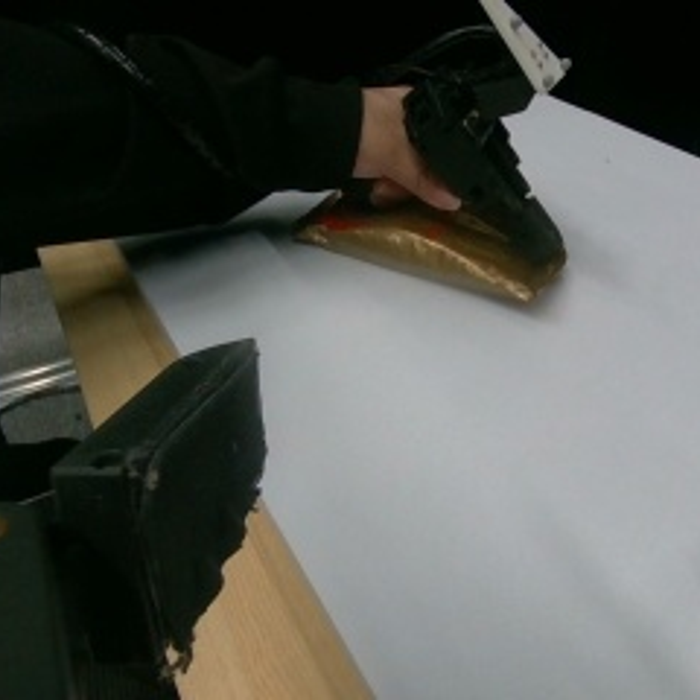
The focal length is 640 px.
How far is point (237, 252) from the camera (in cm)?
45.0
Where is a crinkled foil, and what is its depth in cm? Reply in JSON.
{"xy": [424, 240], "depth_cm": 41.5}
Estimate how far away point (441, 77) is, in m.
0.365
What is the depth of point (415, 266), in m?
0.422
